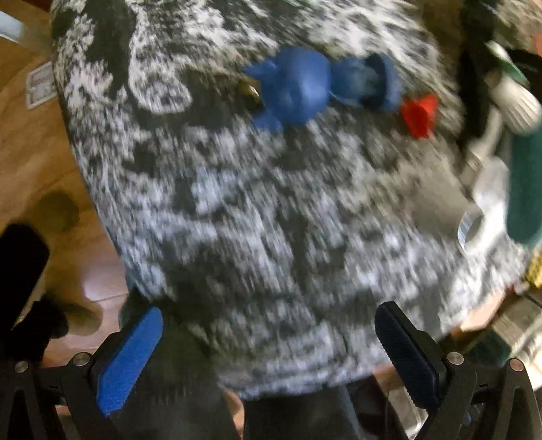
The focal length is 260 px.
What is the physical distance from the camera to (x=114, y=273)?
27.96 inches

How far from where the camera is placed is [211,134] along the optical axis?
158mm

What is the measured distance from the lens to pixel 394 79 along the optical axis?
0.419 ft

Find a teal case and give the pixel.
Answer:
[525, 188]

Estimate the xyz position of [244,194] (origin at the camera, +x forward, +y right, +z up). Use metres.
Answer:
(0.172, -0.018, 0.017)

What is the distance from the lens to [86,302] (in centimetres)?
73.4

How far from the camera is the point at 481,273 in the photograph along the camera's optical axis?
185 millimetres

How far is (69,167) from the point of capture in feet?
1.966

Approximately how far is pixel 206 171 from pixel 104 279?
79.5 cm

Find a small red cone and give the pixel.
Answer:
[419,113]

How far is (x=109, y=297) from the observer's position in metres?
0.735

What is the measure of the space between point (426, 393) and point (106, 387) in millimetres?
89

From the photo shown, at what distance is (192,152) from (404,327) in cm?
15.5

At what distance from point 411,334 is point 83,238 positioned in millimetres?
887

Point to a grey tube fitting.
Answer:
[470,229]

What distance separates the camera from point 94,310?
746 millimetres

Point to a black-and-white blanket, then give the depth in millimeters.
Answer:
[256,209], 175 millimeters

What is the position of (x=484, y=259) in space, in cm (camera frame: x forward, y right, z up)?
(18.0, 20.9, -3.7)
